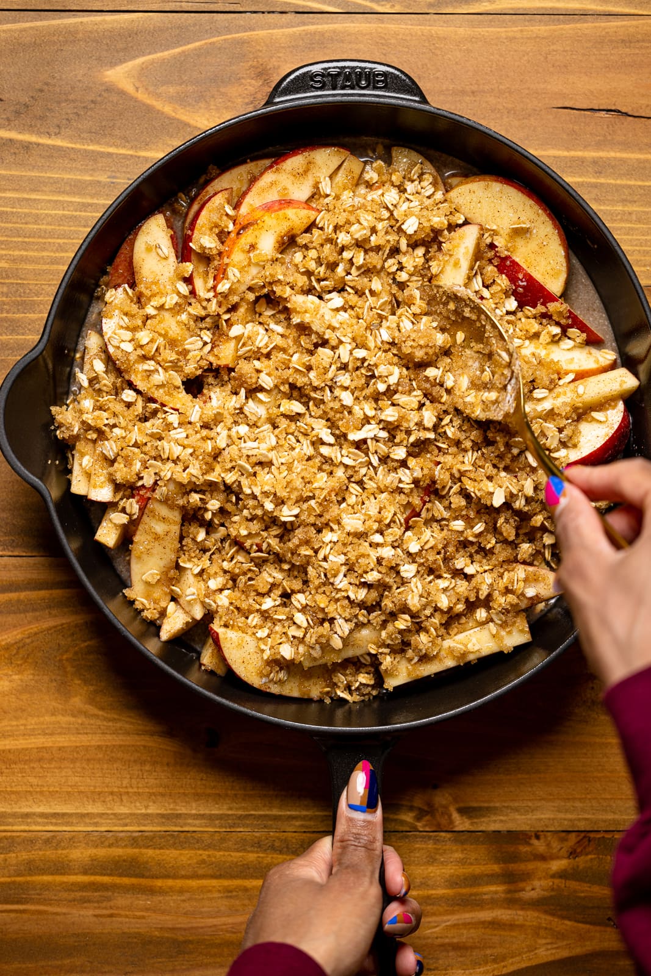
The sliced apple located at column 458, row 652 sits 20 in from the camera.
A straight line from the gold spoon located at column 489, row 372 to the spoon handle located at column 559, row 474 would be 4 in long.
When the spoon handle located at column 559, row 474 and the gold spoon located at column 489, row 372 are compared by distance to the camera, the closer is the spoon handle.
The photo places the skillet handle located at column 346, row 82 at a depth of 21 in.
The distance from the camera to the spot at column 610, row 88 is 23 in.
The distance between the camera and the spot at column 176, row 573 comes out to 21 in.
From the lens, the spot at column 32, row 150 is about 23 in away.
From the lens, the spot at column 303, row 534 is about 20 in away.
